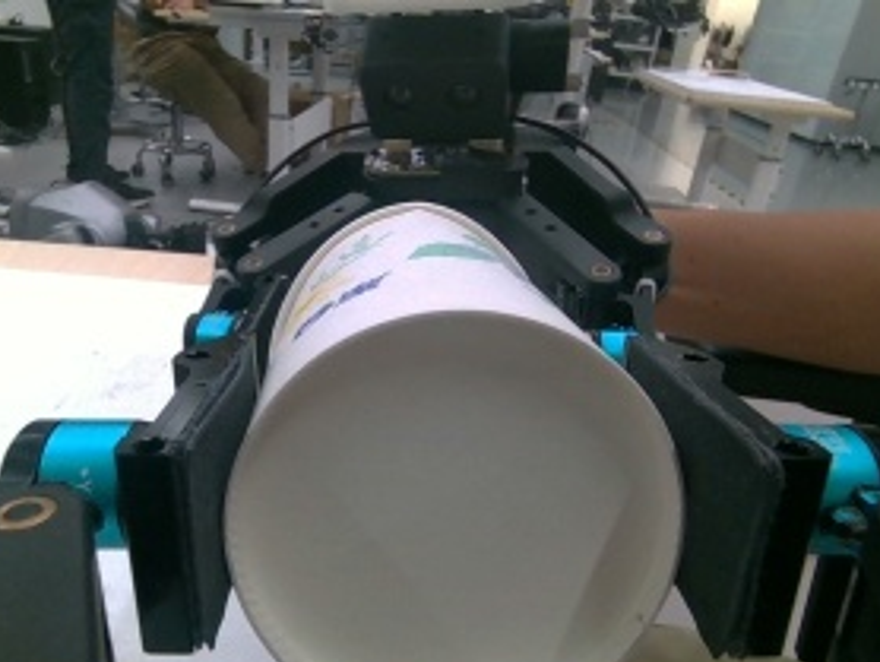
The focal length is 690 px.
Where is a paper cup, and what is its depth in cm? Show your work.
Location: (454, 489)
Opposite edges: (271, 647), (589, 343)
Size in the image = sqrt((589 - 271)^2 + (647 - 343)^2) = 440 px
Actual size: about 5.3 cm
Distance = focal length * actual size / size in the image = 690 * 5.3 / 440 = 8.3 cm
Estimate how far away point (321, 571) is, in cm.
8.4
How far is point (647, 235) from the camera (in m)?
0.178
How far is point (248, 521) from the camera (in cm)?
8.3
